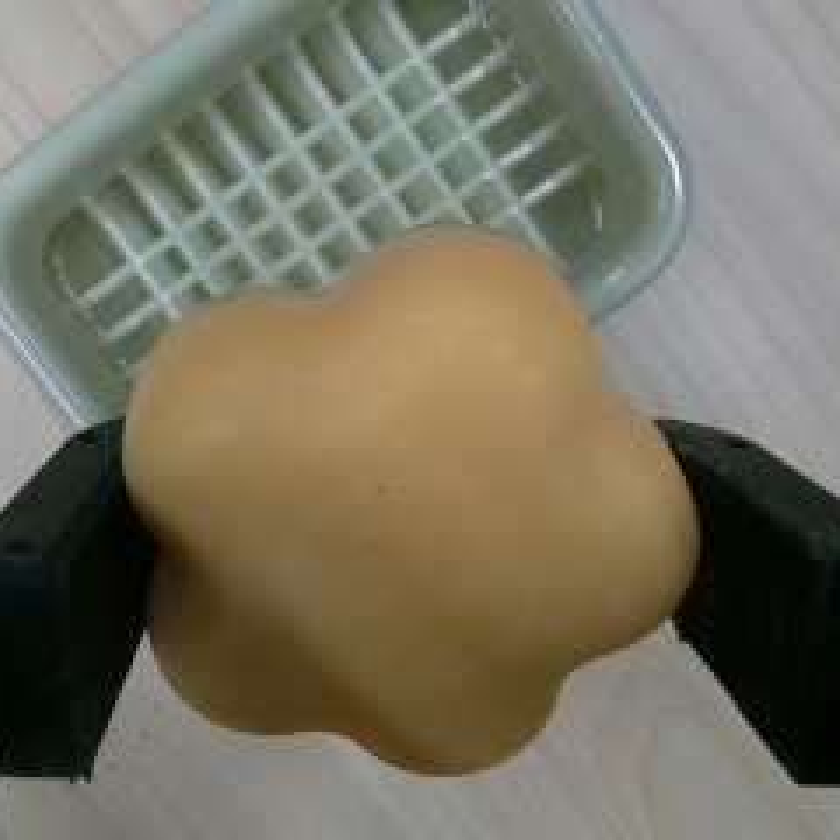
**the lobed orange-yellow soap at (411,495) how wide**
5.9 cm.

